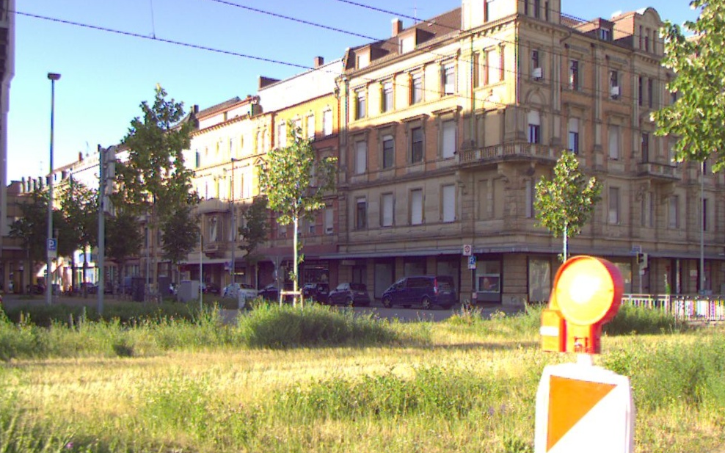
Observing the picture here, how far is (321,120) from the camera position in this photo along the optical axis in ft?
187

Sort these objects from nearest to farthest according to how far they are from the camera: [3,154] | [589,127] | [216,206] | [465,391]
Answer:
[465,391]
[3,154]
[589,127]
[216,206]

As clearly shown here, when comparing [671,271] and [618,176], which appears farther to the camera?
[671,271]

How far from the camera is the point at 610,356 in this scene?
9.31m

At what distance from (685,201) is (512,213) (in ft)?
60.7

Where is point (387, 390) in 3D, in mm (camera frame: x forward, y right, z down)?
(7516, 252, 1643)

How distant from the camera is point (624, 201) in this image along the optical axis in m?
50.1

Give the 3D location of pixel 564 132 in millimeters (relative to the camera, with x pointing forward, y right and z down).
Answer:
(46336, 12360, -5507)

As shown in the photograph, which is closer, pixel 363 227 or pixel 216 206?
pixel 363 227

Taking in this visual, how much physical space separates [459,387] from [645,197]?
47491mm

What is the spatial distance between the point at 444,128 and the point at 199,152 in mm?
32276

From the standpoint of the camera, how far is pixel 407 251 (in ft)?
160

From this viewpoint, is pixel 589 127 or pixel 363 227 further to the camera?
pixel 363 227

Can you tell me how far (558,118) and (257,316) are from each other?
114 feet

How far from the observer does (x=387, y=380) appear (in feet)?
25.0

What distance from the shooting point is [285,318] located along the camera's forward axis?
15.9 meters

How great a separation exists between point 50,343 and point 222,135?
5691 cm

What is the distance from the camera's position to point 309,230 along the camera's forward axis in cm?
5747

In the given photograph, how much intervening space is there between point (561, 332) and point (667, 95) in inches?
342

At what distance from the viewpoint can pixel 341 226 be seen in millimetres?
54226

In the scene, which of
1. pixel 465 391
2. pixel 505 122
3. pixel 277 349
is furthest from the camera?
pixel 505 122

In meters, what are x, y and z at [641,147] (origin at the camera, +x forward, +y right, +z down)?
(52.09, 19.13, -5.11)

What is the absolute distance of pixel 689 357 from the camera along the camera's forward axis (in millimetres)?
8161
